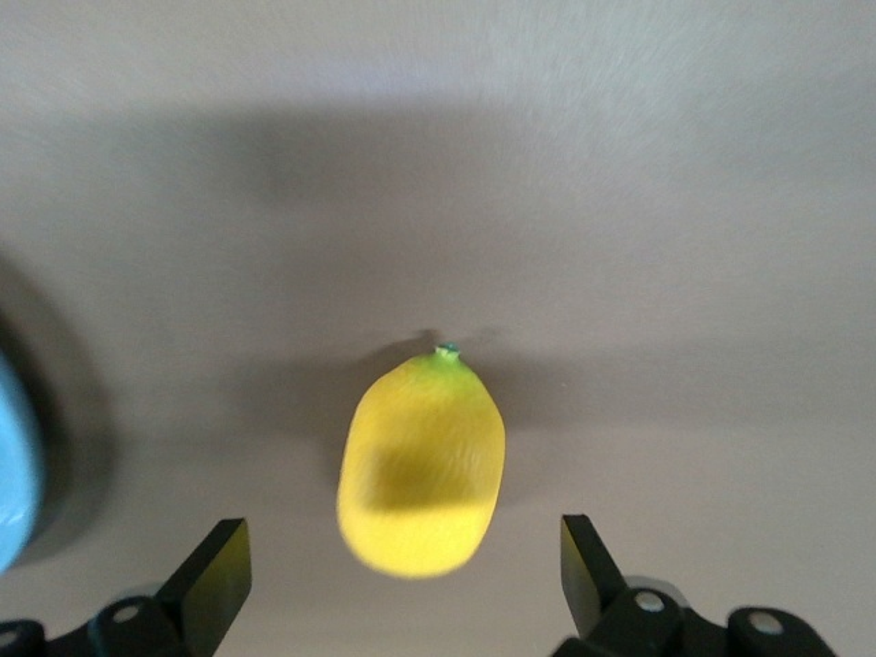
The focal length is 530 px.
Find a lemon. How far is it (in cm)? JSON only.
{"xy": [424, 455], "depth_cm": 18.1}
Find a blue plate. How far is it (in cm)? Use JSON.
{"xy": [22, 475], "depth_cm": 21.9}
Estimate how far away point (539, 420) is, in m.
0.236
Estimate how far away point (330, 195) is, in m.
0.202
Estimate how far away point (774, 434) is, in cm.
23.5
